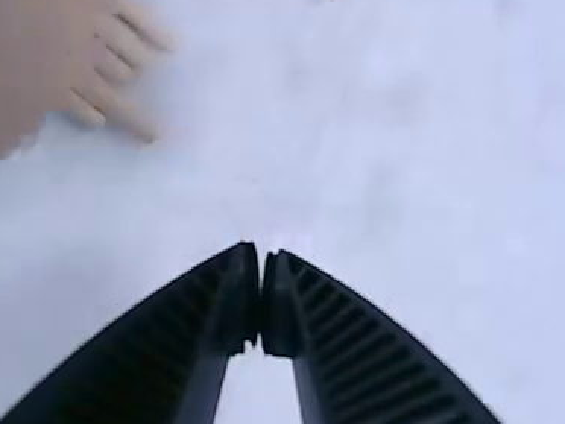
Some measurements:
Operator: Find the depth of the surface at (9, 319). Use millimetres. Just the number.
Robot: 152
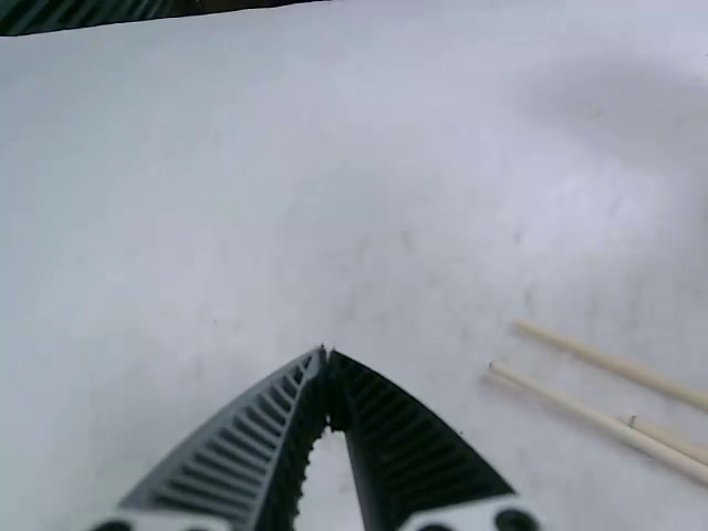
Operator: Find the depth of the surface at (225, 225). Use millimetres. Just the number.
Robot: 241
